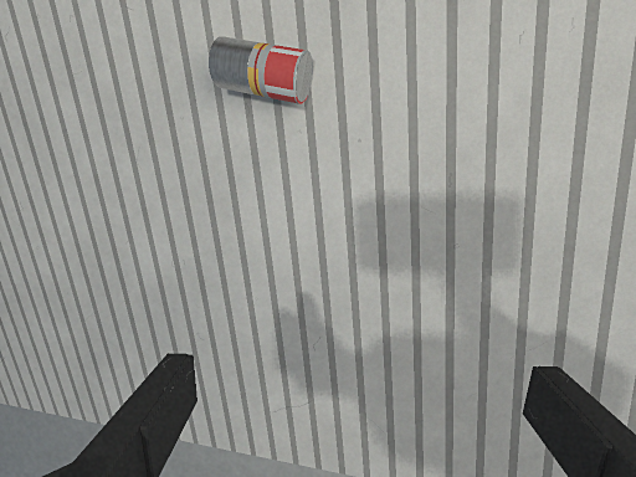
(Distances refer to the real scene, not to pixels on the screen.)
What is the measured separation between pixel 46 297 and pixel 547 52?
0.410m

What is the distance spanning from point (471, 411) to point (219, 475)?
1440 millimetres

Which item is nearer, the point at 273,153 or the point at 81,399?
the point at 273,153

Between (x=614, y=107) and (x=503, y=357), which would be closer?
(x=614, y=107)

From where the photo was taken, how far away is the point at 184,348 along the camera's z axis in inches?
10.80

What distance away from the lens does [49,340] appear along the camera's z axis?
1.064 feet

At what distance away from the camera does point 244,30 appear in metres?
0.194

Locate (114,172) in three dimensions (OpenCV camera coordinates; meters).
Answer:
(-0.149, -0.049, 0.248)

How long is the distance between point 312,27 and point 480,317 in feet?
0.618

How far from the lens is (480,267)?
190 mm

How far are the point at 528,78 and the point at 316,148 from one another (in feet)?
0.364

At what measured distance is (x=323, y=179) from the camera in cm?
20.3

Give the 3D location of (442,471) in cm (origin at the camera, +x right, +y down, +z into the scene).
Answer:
(8.6, 16.1, 23.3)

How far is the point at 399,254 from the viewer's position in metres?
0.202

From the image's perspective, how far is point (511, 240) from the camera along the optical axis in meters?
0.182

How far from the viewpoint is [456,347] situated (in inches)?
8.14

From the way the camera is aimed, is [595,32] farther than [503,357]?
No

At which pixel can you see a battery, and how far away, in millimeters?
(261, 68), 171 millimeters
